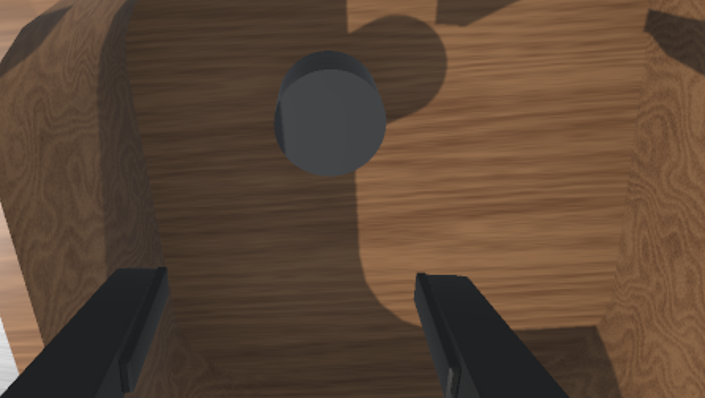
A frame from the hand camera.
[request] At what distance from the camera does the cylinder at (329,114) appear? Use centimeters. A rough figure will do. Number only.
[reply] 15
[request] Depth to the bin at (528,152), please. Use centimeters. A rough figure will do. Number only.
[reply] 19
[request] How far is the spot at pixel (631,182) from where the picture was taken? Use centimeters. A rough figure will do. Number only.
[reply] 19
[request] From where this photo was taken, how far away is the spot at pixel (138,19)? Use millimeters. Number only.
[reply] 162
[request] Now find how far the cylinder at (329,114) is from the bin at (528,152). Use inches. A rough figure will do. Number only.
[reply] 3
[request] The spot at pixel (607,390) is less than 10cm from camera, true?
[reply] No
